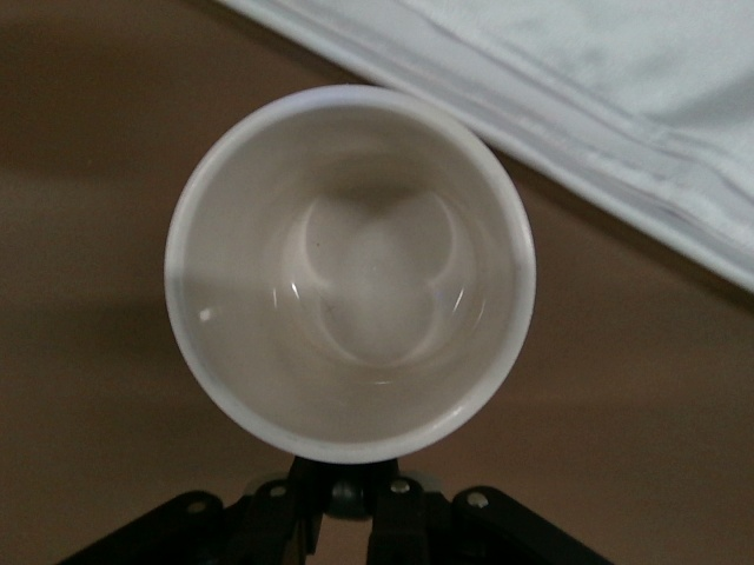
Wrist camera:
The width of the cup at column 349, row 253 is 9.5 centimetres.
